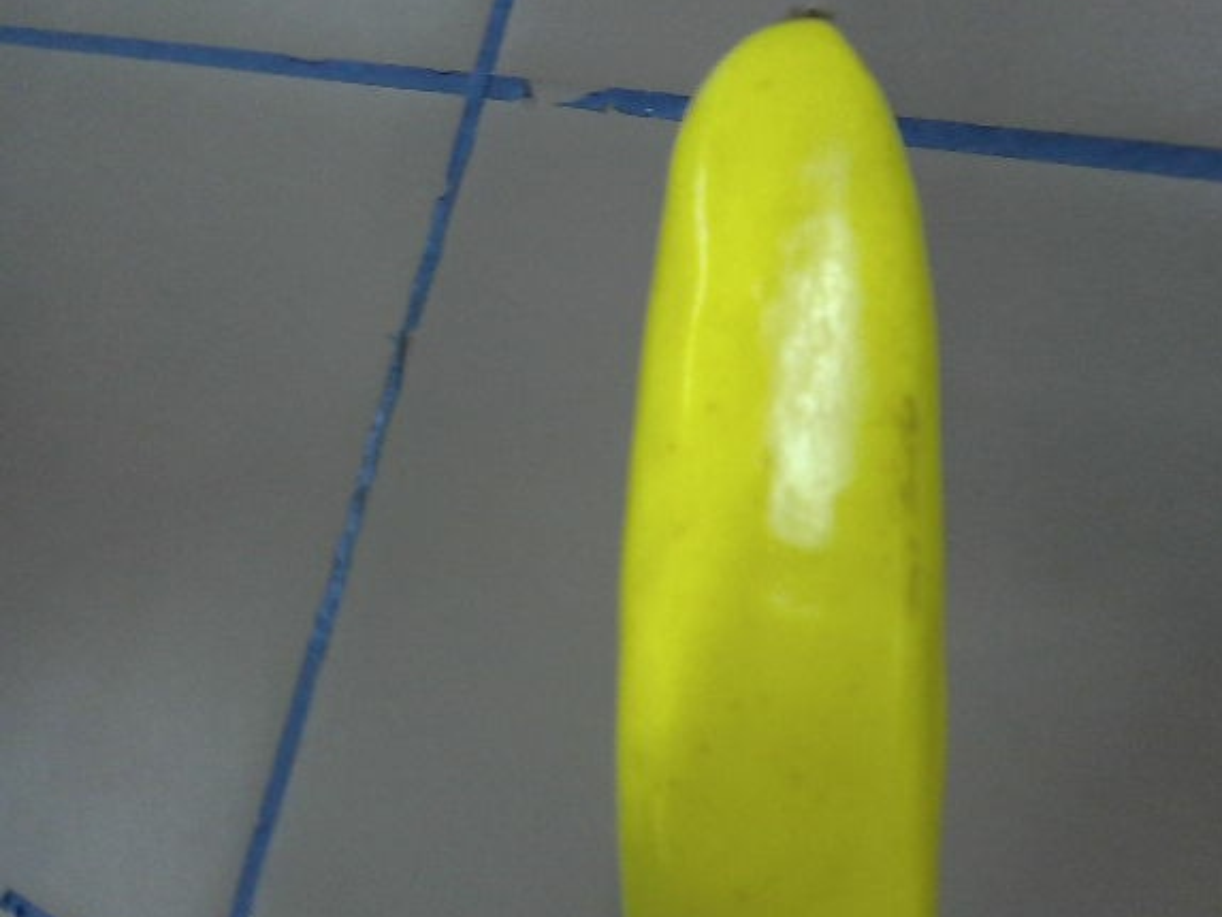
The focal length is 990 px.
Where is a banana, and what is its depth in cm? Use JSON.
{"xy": [779, 715], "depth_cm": 11.3}
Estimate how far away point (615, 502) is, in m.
0.356
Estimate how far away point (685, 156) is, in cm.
14.0
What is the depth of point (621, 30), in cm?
38.2
